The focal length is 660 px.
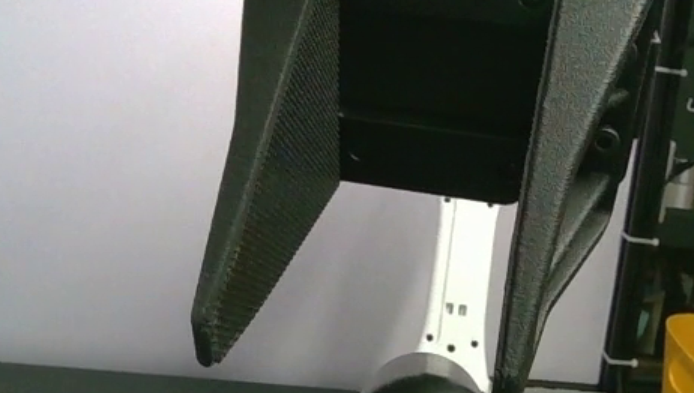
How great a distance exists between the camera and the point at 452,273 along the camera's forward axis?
0.500 m

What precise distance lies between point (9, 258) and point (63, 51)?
0.264m

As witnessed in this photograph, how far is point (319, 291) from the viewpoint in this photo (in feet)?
2.718

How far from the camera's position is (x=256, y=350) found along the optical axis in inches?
33.38

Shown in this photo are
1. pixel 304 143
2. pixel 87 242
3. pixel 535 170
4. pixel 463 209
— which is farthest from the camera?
pixel 87 242

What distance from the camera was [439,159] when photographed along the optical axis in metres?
0.170

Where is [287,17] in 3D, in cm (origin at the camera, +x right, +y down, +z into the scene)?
(-1.2, -3.8, 14.0)

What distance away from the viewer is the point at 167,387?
787 millimetres

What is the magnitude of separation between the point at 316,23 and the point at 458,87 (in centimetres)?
4.2

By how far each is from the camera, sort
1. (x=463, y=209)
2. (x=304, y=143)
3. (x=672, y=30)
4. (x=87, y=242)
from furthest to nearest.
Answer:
(x=87, y=242) > (x=672, y=30) > (x=463, y=209) > (x=304, y=143)

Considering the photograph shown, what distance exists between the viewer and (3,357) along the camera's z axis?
872 millimetres

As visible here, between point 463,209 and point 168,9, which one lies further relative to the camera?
point 168,9

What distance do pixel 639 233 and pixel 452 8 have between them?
0.700 m

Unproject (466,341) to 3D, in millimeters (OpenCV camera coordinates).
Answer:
(91, 109, 492)

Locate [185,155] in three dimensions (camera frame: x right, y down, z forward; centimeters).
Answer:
(-19.1, -5.0, 80.8)

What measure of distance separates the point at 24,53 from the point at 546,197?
32.05 inches

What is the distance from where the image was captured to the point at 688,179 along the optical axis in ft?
2.460

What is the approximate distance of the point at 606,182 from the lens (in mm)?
153

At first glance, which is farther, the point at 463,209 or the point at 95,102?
the point at 95,102

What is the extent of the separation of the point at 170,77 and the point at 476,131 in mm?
682

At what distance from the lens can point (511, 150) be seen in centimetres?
16.2

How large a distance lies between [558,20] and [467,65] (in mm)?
40

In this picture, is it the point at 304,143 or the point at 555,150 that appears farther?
the point at 304,143
